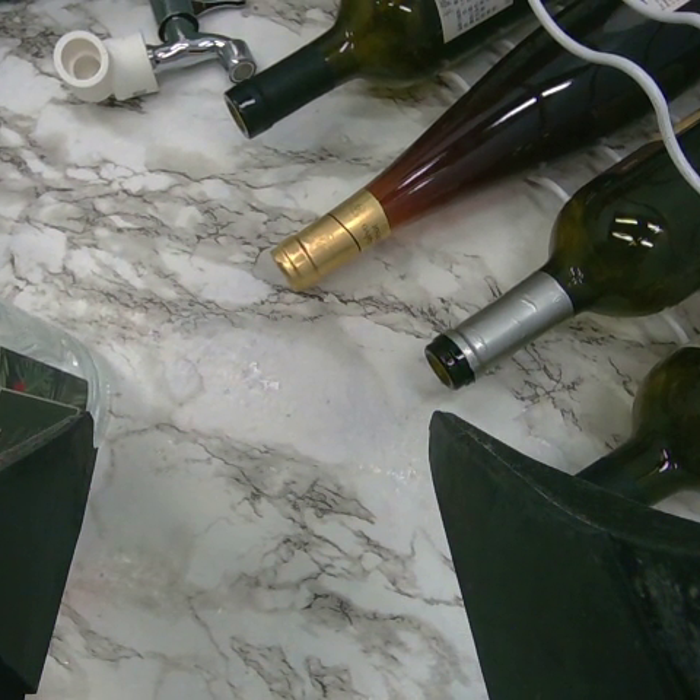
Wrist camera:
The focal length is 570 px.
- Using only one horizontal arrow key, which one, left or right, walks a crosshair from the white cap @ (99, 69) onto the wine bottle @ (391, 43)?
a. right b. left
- a.
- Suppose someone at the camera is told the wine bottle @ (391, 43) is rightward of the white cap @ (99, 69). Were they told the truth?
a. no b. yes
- b.
